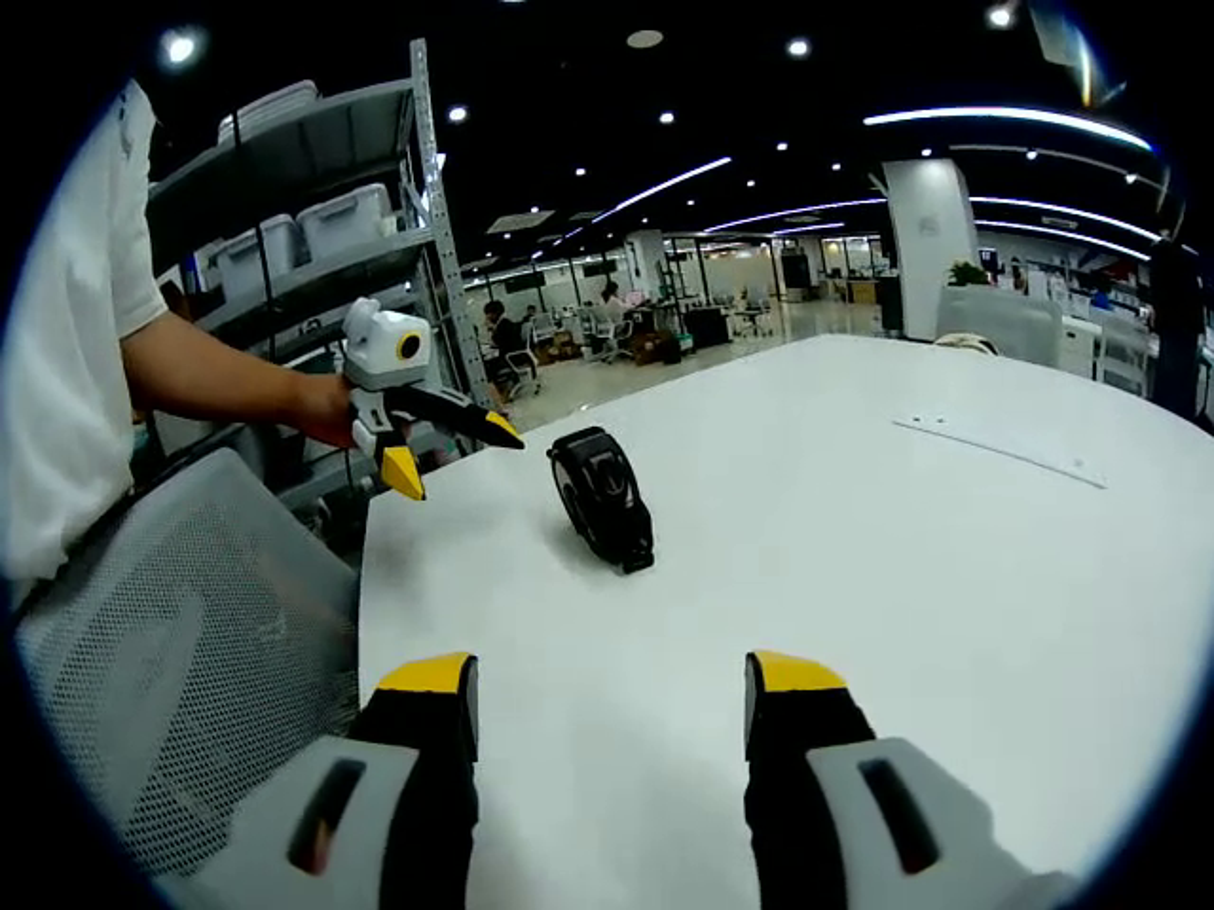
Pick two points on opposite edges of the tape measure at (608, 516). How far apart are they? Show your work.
Physical span: about 10.6 cm
Edges: (577, 433), (630, 572)
Apparent span = sqrt((630 - 577)^2 + (572 - 433)^2) = 149 px
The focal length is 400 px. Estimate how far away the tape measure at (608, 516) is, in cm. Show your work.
Distance from the camera = focal length * physical span / apparent span = 400 * 10.6 / 149 = 28.5 cm
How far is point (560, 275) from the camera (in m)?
5.383
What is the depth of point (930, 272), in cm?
317.2
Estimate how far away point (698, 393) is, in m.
0.645
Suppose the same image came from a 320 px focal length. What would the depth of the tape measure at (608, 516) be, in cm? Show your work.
Distance from the camera = focal length * physical span / apparent span = 320 * 10.6 / 149 = 22.8 cm
